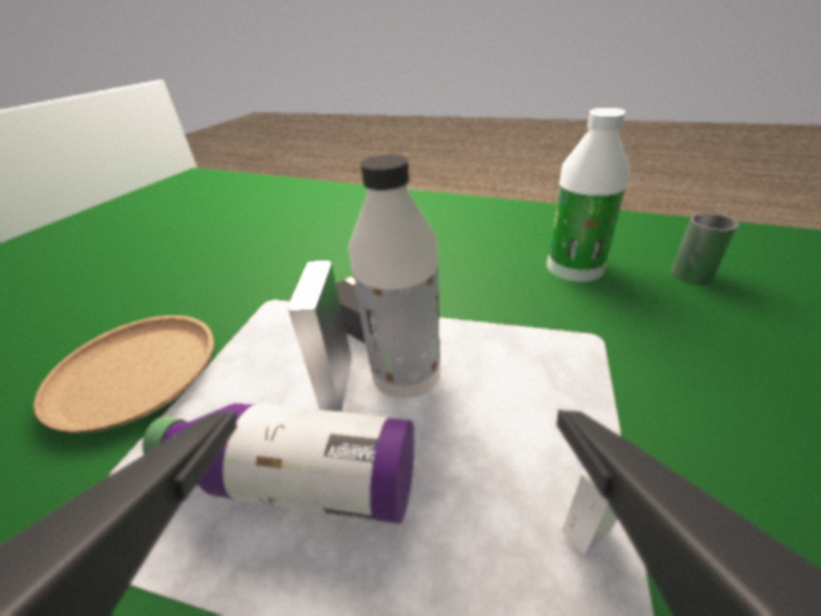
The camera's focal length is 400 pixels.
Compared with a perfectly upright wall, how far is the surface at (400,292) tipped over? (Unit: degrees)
Approximately 0 degrees.
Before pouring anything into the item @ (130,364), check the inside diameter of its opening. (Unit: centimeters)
Approximately 14 cm.
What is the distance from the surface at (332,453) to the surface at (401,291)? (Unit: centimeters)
Approximately 11 cm.
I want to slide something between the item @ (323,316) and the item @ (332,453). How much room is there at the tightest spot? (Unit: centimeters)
Approximately 3 cm.
